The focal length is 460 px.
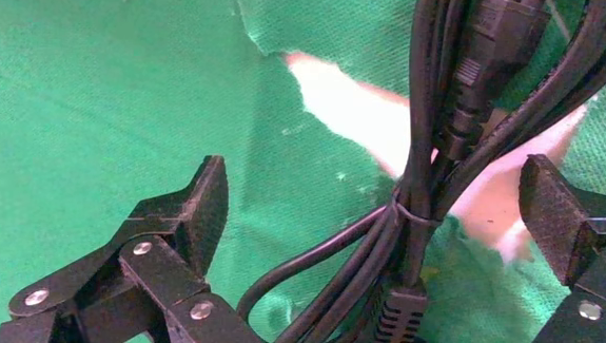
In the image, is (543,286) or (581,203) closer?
(581,203)

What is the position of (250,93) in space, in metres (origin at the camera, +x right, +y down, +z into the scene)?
(-0.021, -0.033, 0.192)

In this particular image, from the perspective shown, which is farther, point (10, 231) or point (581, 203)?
point (10, 231)

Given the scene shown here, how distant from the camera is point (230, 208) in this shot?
219 mm

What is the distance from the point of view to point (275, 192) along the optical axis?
0.203 meters

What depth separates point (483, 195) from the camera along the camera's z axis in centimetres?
15.9

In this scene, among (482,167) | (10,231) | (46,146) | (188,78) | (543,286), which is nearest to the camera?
(482,167)

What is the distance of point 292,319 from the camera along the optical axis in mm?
224

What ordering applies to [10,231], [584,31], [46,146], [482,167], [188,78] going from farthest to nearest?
[10,231] → [46,146] → [188,78] → [482,167] → [584,31]

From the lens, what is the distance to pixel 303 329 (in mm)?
171

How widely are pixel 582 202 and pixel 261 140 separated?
4.88 inches

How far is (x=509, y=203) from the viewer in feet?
0.510

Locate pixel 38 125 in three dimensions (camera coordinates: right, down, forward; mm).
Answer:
(-143, -26, 262)

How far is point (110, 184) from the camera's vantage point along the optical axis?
25.3cm

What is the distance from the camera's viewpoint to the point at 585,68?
0.118 meters

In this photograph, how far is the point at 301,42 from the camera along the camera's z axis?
173 millimetres

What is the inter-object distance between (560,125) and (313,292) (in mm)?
128

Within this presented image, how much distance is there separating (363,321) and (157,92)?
0.442ft

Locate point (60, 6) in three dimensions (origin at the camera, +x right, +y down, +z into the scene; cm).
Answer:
(-11.4, -7.8, 22.2)

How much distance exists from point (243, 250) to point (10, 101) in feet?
0.522

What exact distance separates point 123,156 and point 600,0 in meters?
0.216

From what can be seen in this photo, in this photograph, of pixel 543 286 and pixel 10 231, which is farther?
pixel 10 231

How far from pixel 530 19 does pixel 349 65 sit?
0.220 feet
